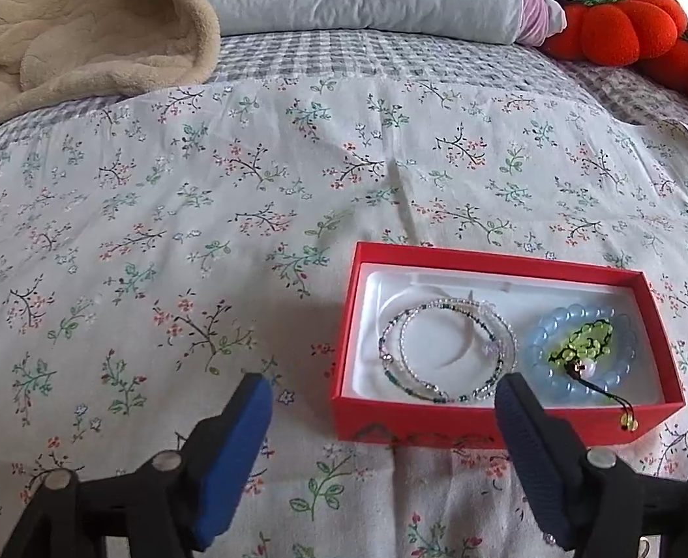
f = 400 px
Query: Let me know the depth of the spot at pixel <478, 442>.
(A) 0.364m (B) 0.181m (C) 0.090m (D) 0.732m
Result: (B)
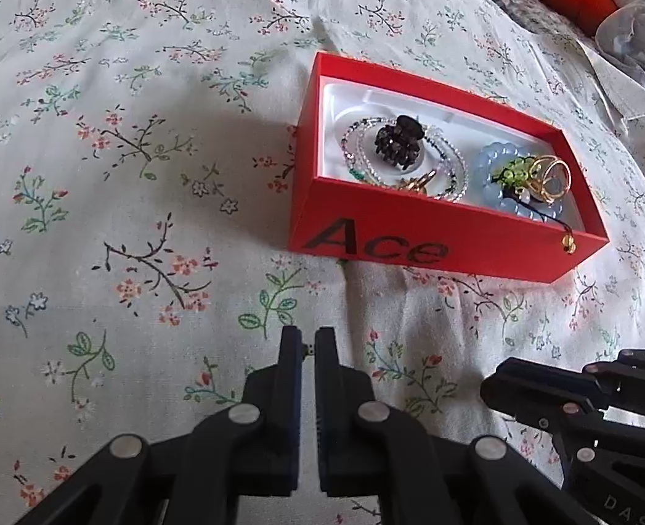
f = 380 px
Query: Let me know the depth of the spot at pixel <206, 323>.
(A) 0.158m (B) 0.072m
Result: (A)
